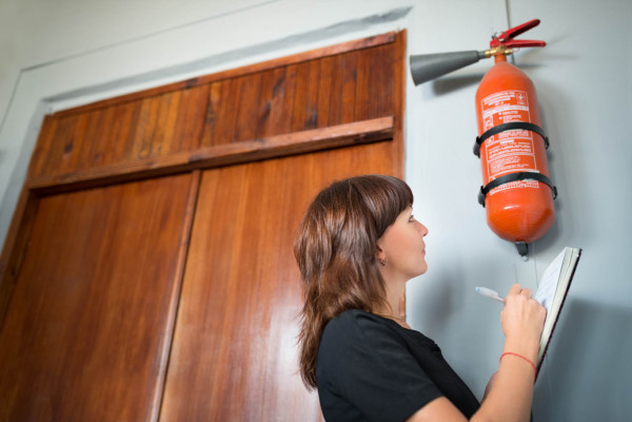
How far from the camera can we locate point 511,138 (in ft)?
4.11

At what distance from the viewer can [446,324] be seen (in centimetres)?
134

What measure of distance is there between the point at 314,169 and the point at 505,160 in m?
0.75

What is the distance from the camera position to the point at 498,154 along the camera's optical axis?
1.25 metres

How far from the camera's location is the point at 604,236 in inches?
49.8

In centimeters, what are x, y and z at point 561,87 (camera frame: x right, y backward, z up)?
(72, -148, 36)

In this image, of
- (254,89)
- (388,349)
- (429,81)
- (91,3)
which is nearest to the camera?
(388,349)

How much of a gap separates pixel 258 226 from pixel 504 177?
2.95 ft

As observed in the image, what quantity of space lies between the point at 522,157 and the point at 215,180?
46.8 inches

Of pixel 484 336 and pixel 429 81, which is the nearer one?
pixel 484 336

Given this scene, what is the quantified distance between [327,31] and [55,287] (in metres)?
1.51

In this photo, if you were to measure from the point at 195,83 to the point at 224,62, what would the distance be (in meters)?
0.16

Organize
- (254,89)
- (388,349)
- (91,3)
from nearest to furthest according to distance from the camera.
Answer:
(388,349)
(254,89)
(91,3)

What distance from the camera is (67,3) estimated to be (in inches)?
108

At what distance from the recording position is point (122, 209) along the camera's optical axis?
2.13 meters

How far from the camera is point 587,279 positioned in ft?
4.06

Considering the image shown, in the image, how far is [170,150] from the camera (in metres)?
2.10

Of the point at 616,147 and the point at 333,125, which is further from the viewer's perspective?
the point at 333,125

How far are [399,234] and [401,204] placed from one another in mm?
65

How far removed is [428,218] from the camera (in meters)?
1.47

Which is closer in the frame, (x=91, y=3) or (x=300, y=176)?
(x=300, y=176)

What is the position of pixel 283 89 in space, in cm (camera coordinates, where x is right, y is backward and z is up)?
(-13, -200, 48)

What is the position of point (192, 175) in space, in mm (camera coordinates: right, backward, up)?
(-502, -2049, 143)
